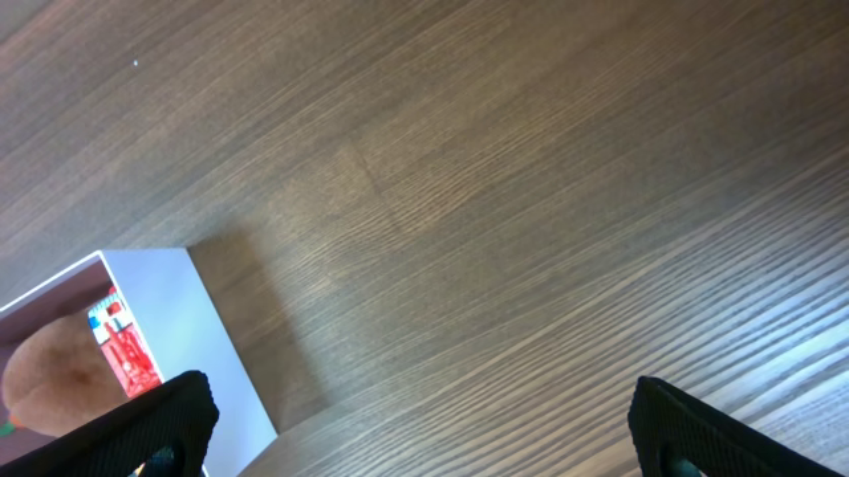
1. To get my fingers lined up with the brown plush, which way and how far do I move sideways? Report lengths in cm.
Left: 27 cm.
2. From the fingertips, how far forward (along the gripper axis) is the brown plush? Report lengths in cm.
Approximately 17 cm.
